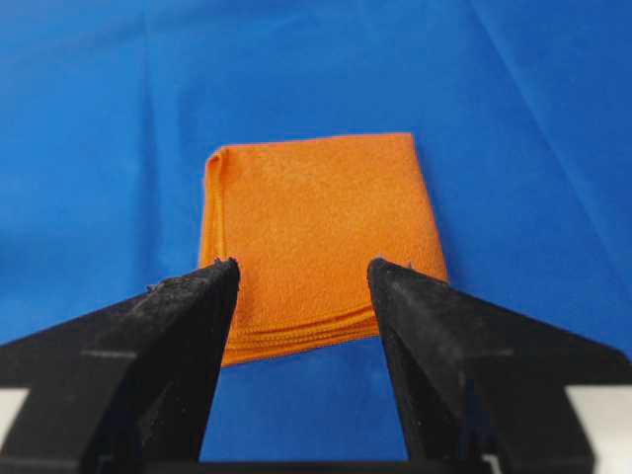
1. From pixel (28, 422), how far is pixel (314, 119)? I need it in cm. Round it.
41 cm.
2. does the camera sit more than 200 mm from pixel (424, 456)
No.
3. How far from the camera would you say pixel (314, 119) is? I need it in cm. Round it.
47 cm.
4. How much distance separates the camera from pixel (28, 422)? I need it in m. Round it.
0.08 m.
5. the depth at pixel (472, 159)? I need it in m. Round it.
0.44 m.
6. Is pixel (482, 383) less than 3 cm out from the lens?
No.
